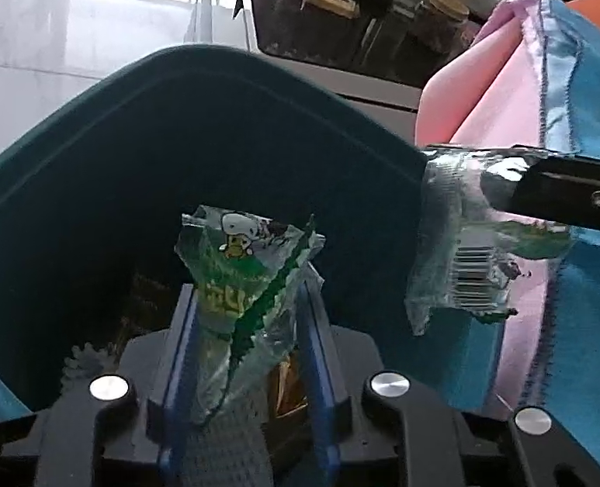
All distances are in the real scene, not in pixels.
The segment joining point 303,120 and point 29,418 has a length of 18.3 cm.
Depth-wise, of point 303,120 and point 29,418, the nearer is point 29,418.
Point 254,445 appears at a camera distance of 25.5 cm.
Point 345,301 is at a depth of 27.7 cm.
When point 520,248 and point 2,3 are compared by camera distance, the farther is point 2,3.
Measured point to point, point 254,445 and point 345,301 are 9.9 cm apart.
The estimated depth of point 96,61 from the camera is 108.3 cm.
